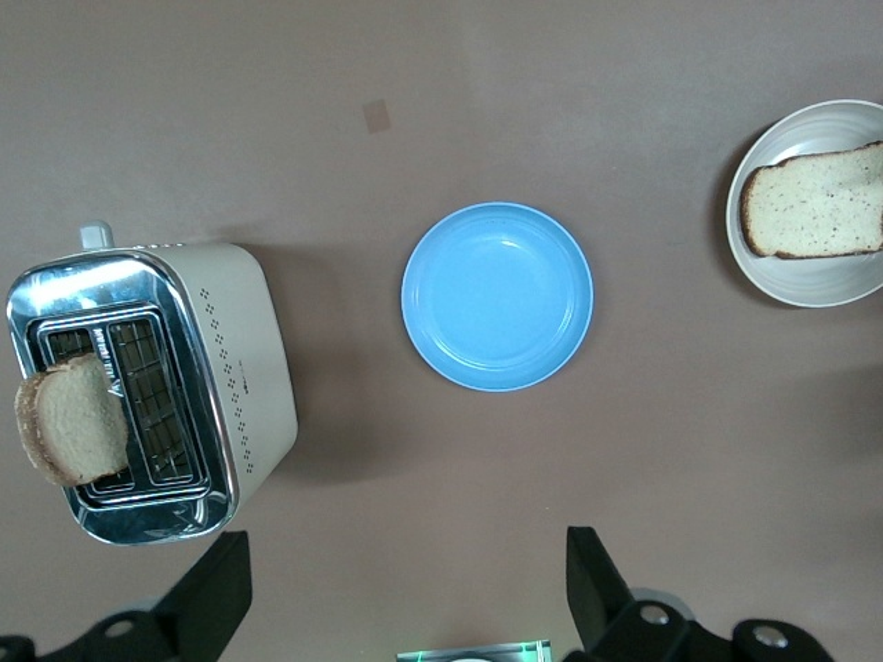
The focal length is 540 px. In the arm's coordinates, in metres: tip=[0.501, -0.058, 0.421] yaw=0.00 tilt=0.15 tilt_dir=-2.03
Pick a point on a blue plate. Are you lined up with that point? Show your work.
Blue plate: at (498, 295)
Going straight down, the gripper lands at: (461, 309)
Error right in the picture ≈ 0.039 m
Error up in the picture ≈ 0.014 m
Picture right, in the arm's axes = (cos(yaw), sin(yaw)) = (cos(0.00), sin(0.00)) = (1.000, 0.000)
Picture up, in the arm's axes = (-sin(yaw), cos(yaw)) = (0.000, 1.000)
Move = error right × picture right + error up × picture up = 0.039 × (1.000, 0.000) + 0.014 × (0.000, 1.000) = (0.039, 0.014) m
New position = tip + move = (0.501, -0.058) + (0.039, 0.014) = (0.540, -0.044) m
Length of the move = √(0.039² + 0.014²) = 0.041 m
Lined up (within 0.02 m)? 0.041 ≥ 0.02, so no
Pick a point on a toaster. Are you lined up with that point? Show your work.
Toaster: at (175, 317)
Going straight down, the gripper lands at: (461, 309)
Error right in the picture ≈ -0.217 m
Error up in the picture ≈ 0.025 m
Picture right, in the arm's axes = (cos(yaw), sin(yaw)) = (cos(0.00), sin(0.00)) = (1.000, 0.000)
Picture up, in the arm's axes = (-sin(yaw), cos(yaw)) = (0.000, 1.000)
Move = error right × picture right + error up × picture up = -0.217 × (1.000, 0.000) + 0.025 × (0.000, 1.000) = (-0.217, 0.025) m
New position = tip + move = (0.501, -0.058) + (-0.217, 0.025) = (0.284, -0.033) m
Length of the move = √((-0.217)² + 0.025²) = 0.218 m
Lined up (within 0.02 m)? 0.218 ≥ 0.02, so no
